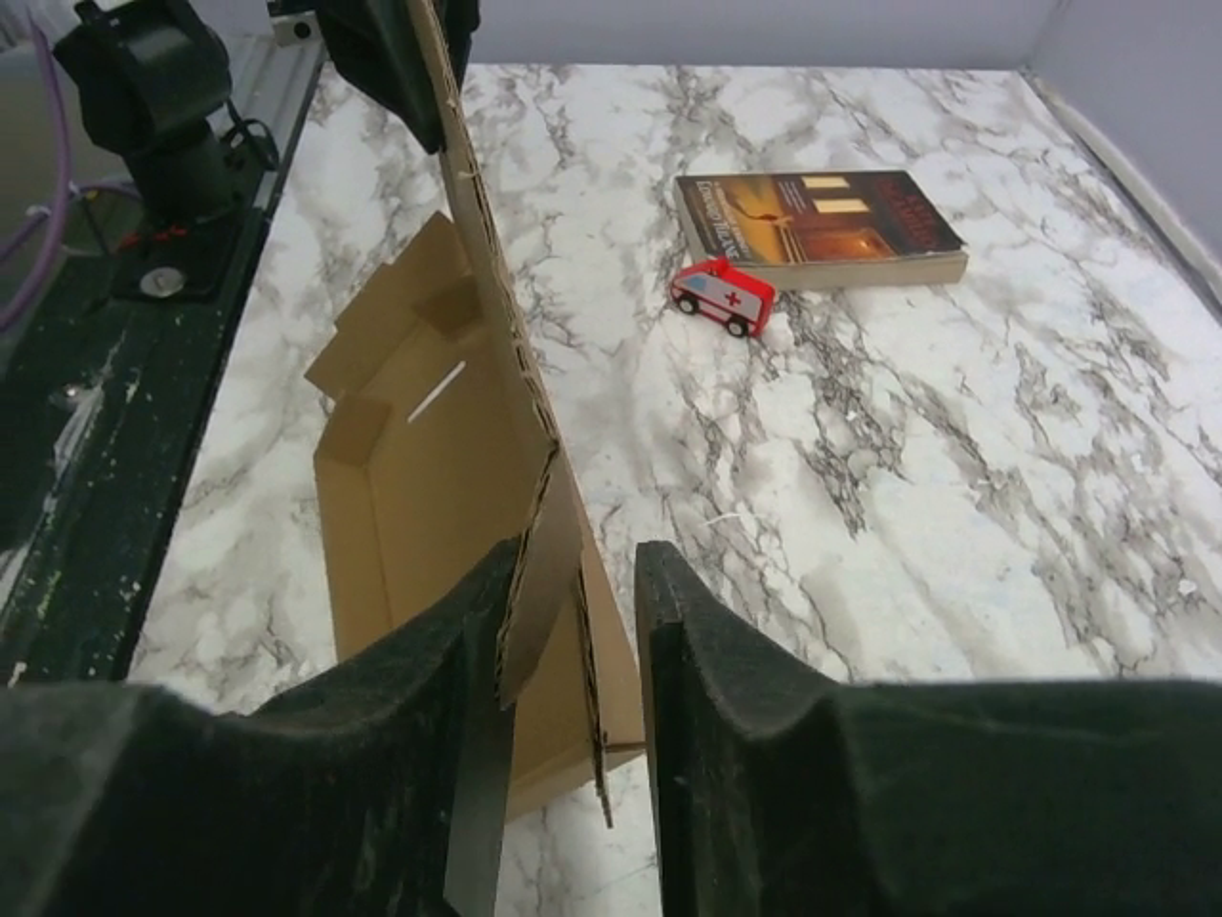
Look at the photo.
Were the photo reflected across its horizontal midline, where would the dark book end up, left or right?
right
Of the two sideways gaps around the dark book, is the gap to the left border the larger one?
yes
